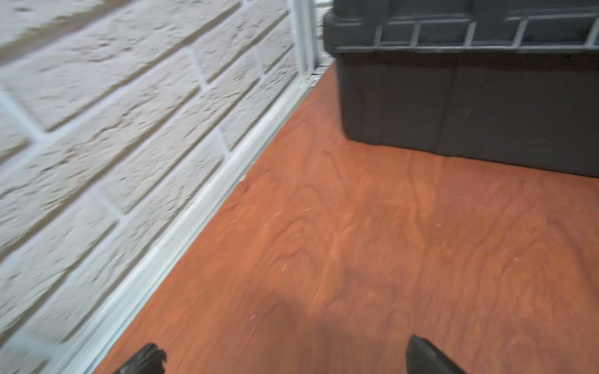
| lens-to-surface at 82,187 distance | 19 cm |
| the surface at 55,130 distance from viewpoint | 17 cm |
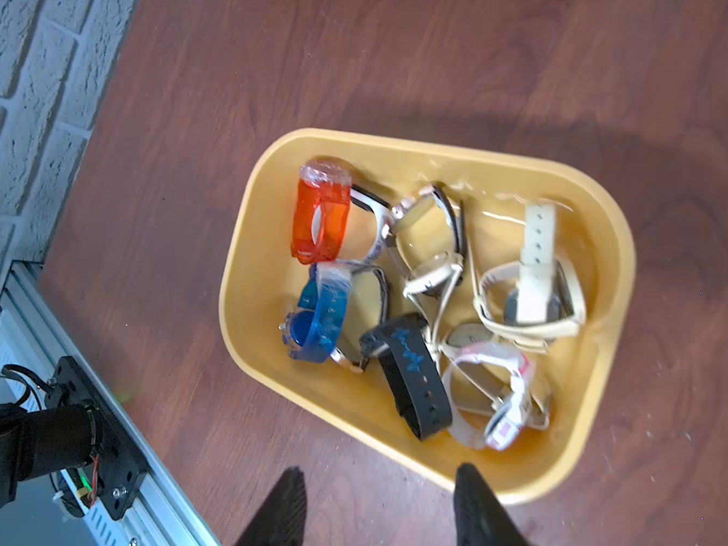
| lens-to-surface at 599,222 distance | 17 cm |
| the surface at 687,512 distance from viewpoint | 18 cm |
